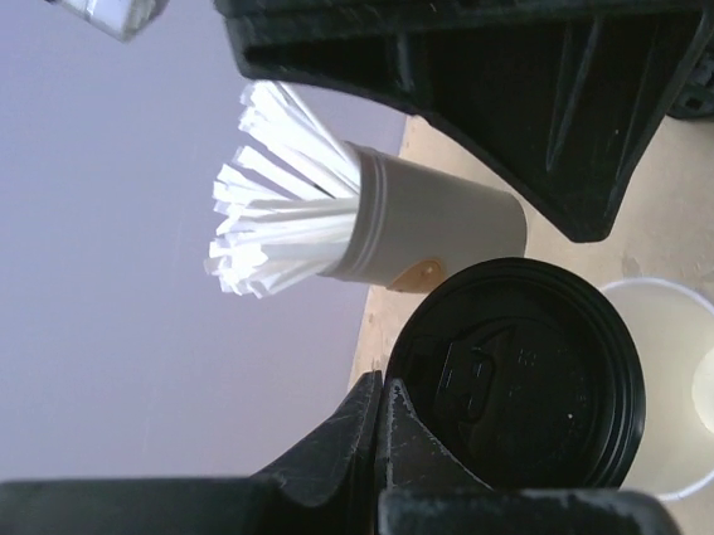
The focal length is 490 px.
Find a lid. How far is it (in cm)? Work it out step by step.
Position in the image: (516, 358)
Edges: (440, 287), (626, 472)
Span in pixels = sqrt((626 - 440)^2 + (472 - 287)^2) = 262 px
Physical span ≈ 8.7 cm
Distance = focal length * physical span / span in pixels = 490 * 8.7 / 262 = 16.3 cm
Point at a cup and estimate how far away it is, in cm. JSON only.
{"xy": [698, 361], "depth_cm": 28.1}
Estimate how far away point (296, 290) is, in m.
0.61
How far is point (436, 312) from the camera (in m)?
0.17
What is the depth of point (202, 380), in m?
0.58
